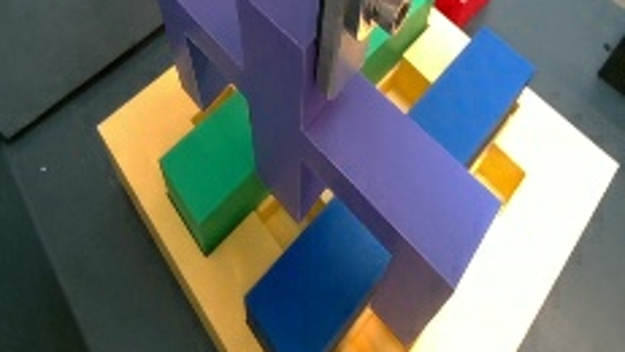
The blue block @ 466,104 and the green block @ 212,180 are 5.7 in apart.
